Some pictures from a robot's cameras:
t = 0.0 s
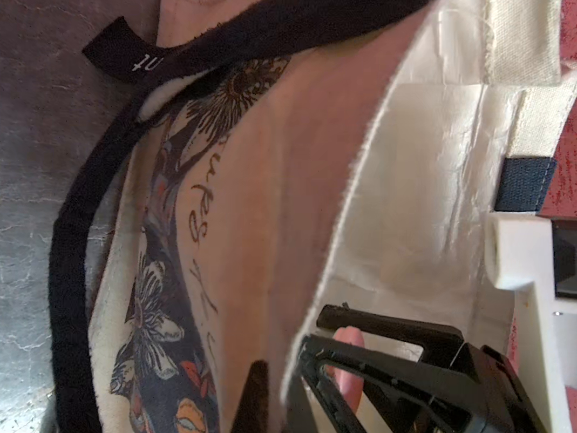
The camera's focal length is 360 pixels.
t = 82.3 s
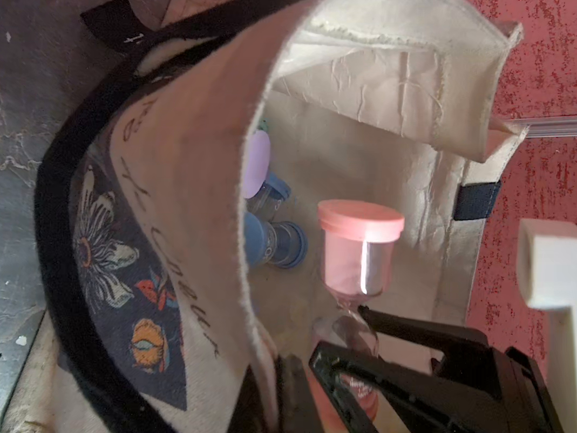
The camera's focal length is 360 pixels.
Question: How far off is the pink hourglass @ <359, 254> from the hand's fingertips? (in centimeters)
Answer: 10.8

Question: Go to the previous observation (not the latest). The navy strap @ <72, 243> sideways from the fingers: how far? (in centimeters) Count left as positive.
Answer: 12.5

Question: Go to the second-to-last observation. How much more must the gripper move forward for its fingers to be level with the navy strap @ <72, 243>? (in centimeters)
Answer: 12.1

